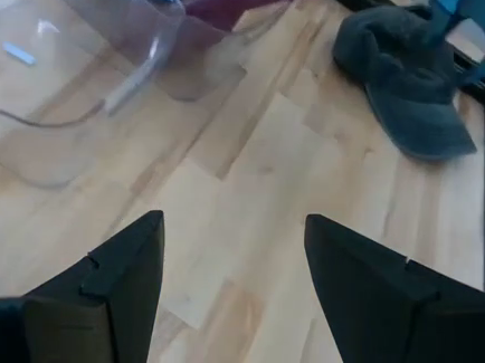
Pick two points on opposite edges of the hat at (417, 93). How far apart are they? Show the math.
Real span ~ 22.9 cm
Endpoints: (364, 10), (457, 155)
Apparent span = sqrt((457 - 364)**2 + (155 - 10)**2) = 172 px
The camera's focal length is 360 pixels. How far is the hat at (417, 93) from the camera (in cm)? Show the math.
Depth = focal length * real span / apparent span = 360 * 22.9 / 172 = 47.9 cm
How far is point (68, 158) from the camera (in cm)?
30.6
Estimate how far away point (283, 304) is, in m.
0.312
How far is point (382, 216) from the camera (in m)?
0.402
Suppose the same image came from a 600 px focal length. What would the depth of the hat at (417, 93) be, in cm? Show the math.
Depth = focal length * real span / apparent span = 600 * 22.9 / 172 = 79.9 cm
